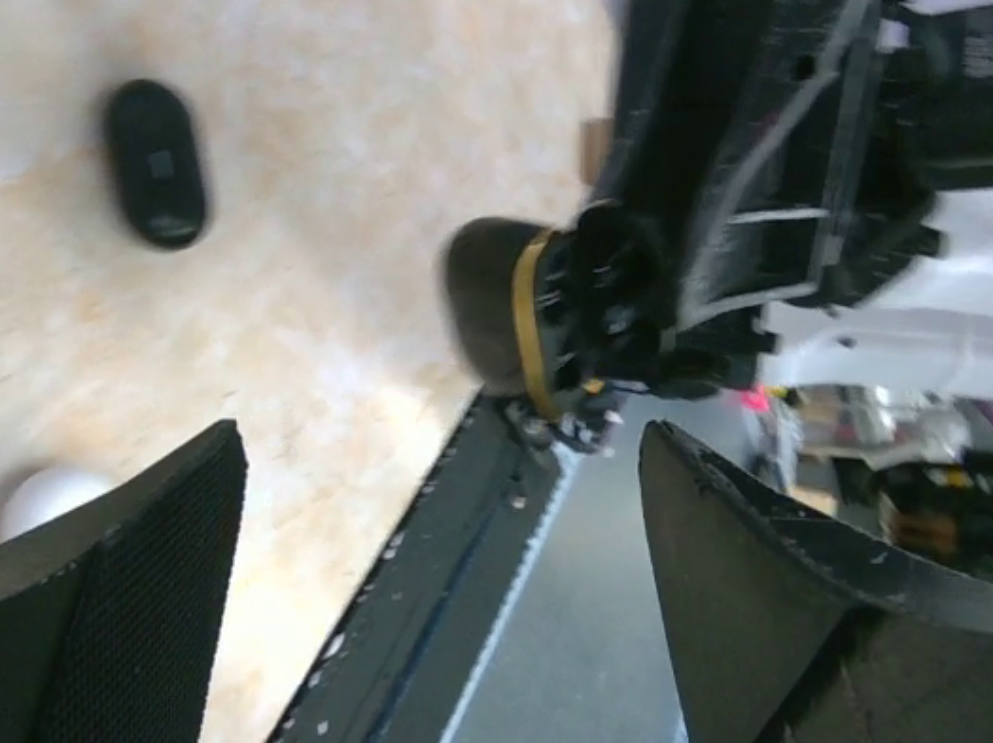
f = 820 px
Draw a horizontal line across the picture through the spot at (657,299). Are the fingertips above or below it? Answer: below
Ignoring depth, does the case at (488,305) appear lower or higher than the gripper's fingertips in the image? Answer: higher
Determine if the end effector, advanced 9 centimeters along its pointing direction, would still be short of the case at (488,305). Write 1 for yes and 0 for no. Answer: 0
